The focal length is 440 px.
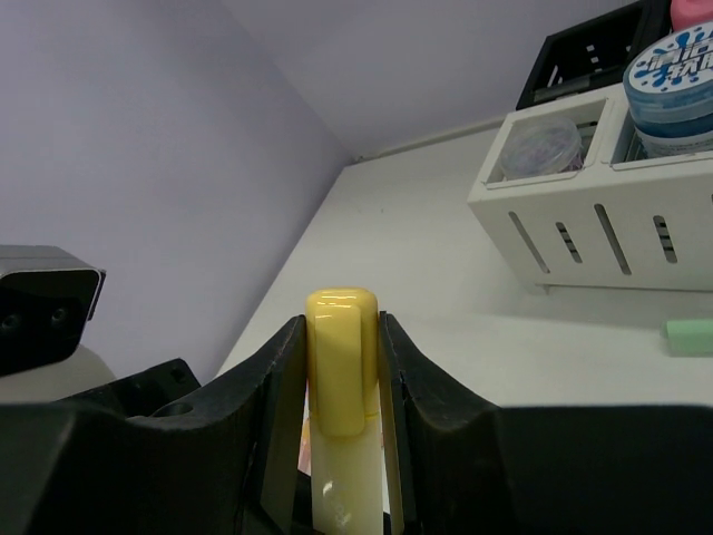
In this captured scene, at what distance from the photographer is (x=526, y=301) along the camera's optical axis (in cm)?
41.4

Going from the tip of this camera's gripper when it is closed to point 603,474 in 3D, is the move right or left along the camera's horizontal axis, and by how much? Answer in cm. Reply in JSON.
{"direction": "right", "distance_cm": 2.3}

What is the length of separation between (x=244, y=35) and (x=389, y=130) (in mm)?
295

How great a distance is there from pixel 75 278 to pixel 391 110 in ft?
2.171

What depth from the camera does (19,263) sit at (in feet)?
0.497

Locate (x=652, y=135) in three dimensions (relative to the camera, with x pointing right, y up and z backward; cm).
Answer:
(17.4, 8.1, -25.9)

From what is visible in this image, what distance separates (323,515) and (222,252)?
2.063ft

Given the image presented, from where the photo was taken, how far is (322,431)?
0.138 metres

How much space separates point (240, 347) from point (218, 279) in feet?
0.385

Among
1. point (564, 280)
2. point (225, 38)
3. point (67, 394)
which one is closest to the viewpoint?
point (67, 394)

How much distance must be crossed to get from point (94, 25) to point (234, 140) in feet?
0.786

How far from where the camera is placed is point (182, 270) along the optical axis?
0.681 meters

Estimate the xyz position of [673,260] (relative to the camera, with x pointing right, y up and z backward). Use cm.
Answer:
(21.3, 0.7, -29.5)

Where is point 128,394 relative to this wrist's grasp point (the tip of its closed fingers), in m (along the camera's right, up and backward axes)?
(-0.081, -0.027, -0.015)

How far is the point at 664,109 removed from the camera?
0.788 feet

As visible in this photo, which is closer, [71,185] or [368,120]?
[71,185]

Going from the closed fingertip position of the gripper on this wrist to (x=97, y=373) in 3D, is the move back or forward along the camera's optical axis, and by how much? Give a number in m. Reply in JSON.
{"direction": "forward", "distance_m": 0.036}

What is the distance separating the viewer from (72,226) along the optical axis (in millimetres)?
583

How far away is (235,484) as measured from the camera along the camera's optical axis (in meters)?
0.061

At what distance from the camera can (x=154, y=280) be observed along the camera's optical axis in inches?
25.71

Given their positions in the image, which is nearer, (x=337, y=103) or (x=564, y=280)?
(x=564, y=280)

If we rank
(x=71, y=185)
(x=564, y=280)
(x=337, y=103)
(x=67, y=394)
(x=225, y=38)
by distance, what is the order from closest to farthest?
(x=67, y=394) → (x=564, y=280) → (x=71, y=185) → (x=225, y=38) → (x=337, y=103)

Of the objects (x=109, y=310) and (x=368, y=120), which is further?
(x=368, y=120)

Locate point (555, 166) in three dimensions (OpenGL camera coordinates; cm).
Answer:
(13.9, 7.4, -30.9)

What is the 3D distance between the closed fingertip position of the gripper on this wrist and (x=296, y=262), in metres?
0.609

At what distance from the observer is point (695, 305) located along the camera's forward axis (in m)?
0.317

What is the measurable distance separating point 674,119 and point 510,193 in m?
0.105
